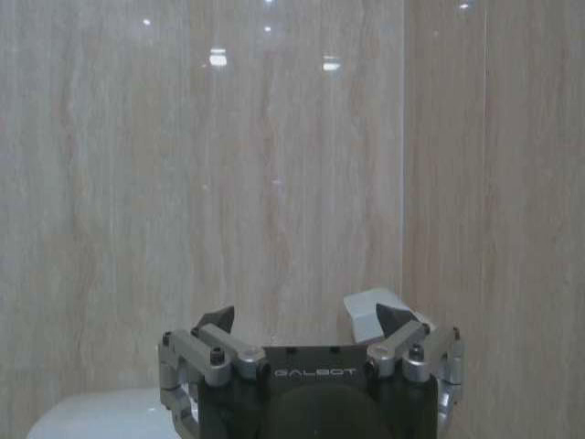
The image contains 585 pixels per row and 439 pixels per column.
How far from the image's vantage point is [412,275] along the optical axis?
2.017 ft

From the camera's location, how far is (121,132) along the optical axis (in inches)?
23.75

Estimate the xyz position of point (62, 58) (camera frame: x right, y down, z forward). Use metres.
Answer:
(-0.466, -0.245, 0.593)

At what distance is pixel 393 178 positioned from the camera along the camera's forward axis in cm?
65.3

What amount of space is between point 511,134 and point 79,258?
2.502ft

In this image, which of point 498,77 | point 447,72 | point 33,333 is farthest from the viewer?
point 33,333

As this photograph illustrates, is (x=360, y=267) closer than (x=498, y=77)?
No

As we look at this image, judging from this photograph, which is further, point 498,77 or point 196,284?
point 196,284

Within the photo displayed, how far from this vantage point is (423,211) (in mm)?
576

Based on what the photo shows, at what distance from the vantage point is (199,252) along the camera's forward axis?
620mm

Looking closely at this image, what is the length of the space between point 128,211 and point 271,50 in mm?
387

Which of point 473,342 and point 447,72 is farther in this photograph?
point 447,72

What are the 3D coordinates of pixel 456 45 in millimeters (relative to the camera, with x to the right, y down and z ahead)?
(266, -218, 485)

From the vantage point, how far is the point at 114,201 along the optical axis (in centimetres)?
60.5

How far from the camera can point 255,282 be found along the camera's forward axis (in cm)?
63.1

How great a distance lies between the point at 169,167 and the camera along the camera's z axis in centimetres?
61.1

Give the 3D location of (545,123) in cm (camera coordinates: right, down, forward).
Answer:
(28.1, -8.2, 33.0)

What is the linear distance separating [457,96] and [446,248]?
189 millimetres

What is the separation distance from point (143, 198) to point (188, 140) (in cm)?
12.8

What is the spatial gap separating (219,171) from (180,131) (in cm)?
10.1

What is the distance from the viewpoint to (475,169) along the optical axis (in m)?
0.437

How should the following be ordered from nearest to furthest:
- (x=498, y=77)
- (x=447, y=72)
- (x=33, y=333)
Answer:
(x=498, y=77)
(x=447, y=72)
(x=33, y=333)

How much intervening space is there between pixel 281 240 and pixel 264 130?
0.178m
